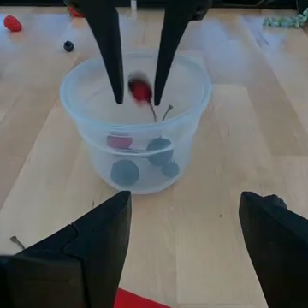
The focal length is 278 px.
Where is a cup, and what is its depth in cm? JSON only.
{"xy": [134, 141], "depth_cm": 17.0}
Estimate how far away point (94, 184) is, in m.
0.239
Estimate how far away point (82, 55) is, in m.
0.410
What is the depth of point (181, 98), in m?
0.223
